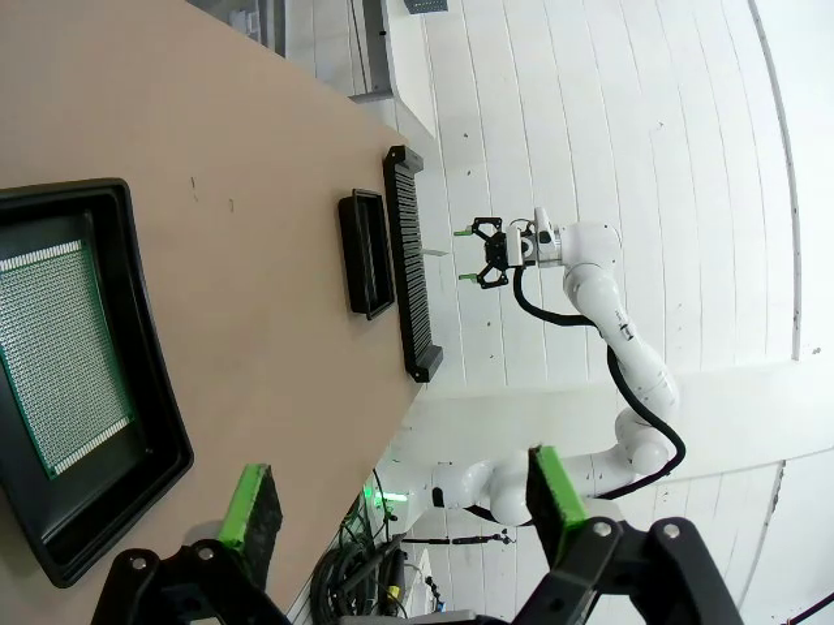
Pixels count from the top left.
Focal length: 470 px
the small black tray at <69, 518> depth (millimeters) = 196
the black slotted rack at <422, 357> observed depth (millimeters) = 999
